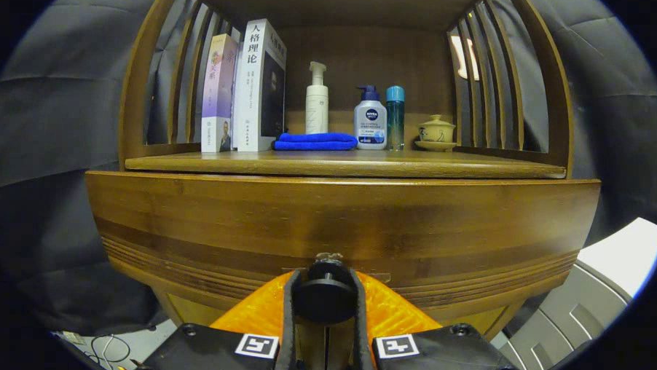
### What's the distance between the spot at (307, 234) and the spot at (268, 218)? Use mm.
Around 31 millimetres, point to point.

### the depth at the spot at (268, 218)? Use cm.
It's 16.5 centimetres away.

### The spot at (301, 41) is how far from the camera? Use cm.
That's 50.2 centimetres.

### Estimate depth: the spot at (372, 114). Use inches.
Close to 16.5 inches.

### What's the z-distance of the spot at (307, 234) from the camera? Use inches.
About 6.5 inches.

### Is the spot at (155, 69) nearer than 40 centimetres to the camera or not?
no

